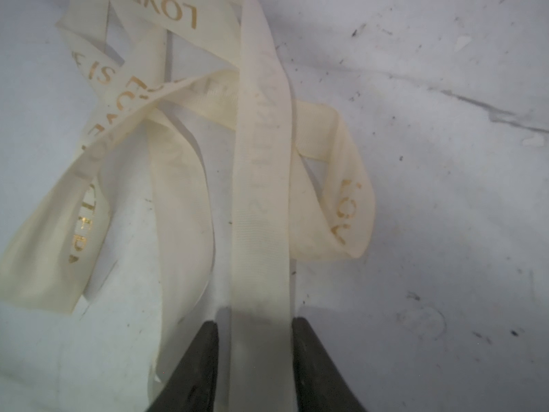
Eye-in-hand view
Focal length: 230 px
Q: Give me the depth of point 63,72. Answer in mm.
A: ~118 mm.
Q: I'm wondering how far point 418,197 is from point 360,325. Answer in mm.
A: ~59 mm.
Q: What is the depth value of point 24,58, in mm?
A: ~120 mm.
